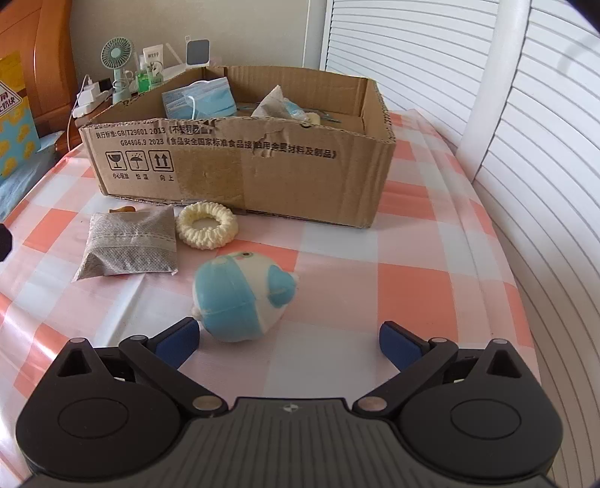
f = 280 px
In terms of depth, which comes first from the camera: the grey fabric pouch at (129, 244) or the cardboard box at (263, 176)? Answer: The grey fabric pouch.
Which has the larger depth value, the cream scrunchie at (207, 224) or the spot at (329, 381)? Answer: The cream scrunchie at (207, 224).
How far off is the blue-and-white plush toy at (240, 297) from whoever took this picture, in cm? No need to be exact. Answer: Roughly 12 centimeters.
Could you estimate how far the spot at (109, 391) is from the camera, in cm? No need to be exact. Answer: Roughly 5 centimeters.
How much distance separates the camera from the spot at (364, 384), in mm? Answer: Roughly 130 millimeters.
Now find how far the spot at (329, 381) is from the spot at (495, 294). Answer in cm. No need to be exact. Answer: Roughly 14 centimeters.
